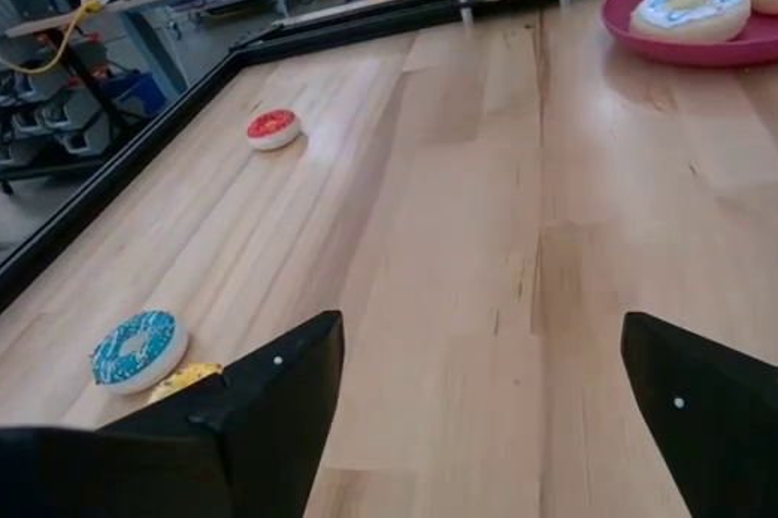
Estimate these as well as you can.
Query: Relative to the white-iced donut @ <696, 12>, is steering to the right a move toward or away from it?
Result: toward
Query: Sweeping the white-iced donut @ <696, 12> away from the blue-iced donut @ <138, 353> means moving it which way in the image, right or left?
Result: right
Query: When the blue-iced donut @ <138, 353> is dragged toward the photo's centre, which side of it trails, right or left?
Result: left
